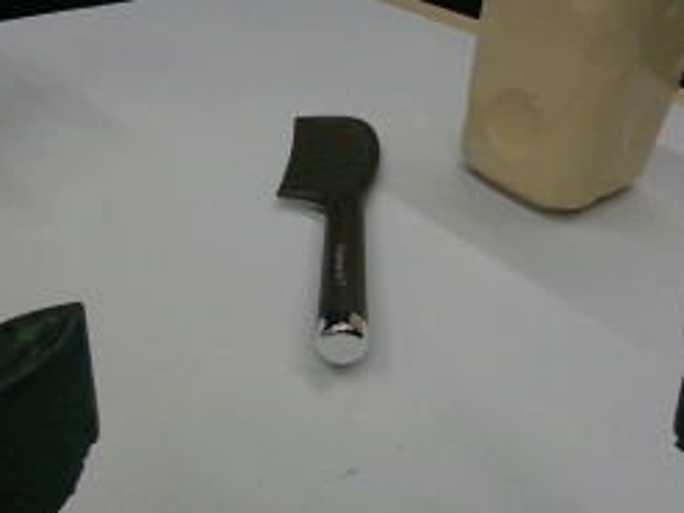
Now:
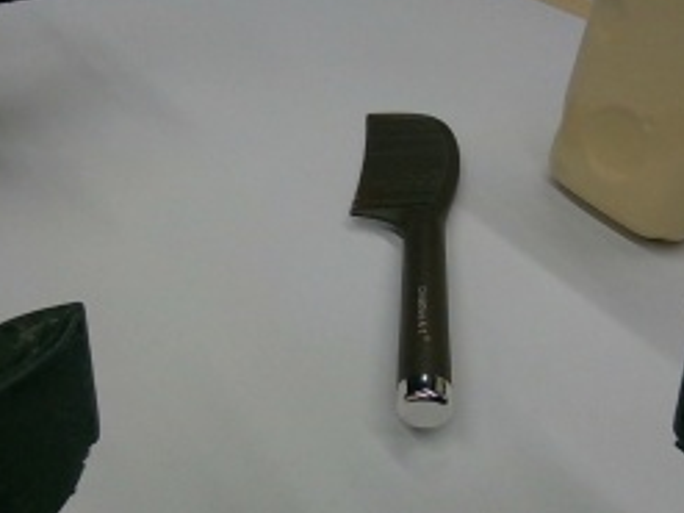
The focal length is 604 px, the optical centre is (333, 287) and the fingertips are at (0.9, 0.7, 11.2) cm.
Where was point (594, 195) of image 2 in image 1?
[499, 173]
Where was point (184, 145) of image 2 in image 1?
[117, 147]
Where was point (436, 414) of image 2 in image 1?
[353, 349]
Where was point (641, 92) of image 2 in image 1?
[528, 73]
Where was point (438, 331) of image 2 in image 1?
[355, 279]
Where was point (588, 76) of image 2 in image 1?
[484, 64]
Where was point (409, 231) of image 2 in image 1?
[331, 207]
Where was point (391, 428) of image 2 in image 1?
[313, 368]
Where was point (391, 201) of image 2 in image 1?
[315, 183]
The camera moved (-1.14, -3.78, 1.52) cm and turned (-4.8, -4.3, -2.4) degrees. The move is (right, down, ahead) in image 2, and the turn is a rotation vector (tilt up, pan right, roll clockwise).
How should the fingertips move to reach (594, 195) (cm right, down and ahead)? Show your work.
Match in image 1: (499, 173)
Lens distortion: small
Without the rotation = (499, 173) rotated by (4.8, 4.3, 2.4) degrees = (559, 125)
Disparity in y = 125 - 195 = -70 px
Pixels from centre = 125 - 287 = -162 px
Depth = (focal length * move down - pixels from centre * move ahead) / disparity = (604 * (-3.78) - (-162) * 1.52) / (-70) = (-2283.12 - (-246.24)) / (-70) = -2036.88 / (-70) = 29.1 cm
Right of the camera = (x - centre x) * depth / focal length = (594 - 333) * 29.1 / 604 = 12.6 cm
Down from the camera = (y - centre y) * depth / focal length = (195 - 287) * 29.1 / 604 = -4.4 cm
Offset = (right, down, depth) - fingertips = (12.6, -4.4, 29.1) - (0.9, 0.7, 11.2) = (11.7, -5.1, 17.9) cm
If I closed now, would that point be between the fingertips? no
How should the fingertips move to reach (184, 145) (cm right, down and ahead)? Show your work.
Match in image 1: (117, 147)
Lens distortion: small
Without the rotation = (117, 147) rotated by (4.8, 4.3, 2.4) degrees = (170, 88)
Disparity in y = 88 - 145 = -57 px
Pixels from centre = 88 - 287 = -199 px
Depth = (focal length * move down - pixels from centre * move ahead) / disparity = (604 * (-3.78) - (-199) * 1.52) / (-57) = (-2283.12 - (-302.48)) / (-57) = -1980.64 / (-57) = 34.7 cm
Right of the camera = (x - centre x) * depth / focal length = (184 - 333) * 34.7 / 604 = -8.6 cm
Down from the camera = (y - centre y) * depth / focal length = (145 - 287) * 34.7 / 604 = -8.2 cm
Offset = (right, down, depth) - fingertips = (-8.6, -8.2, 34.7) - (0.9, 0.7, 11.2) = (-9.5, -8.9, 23.5) cm
If I closed now, would that point be between the fingertips? no
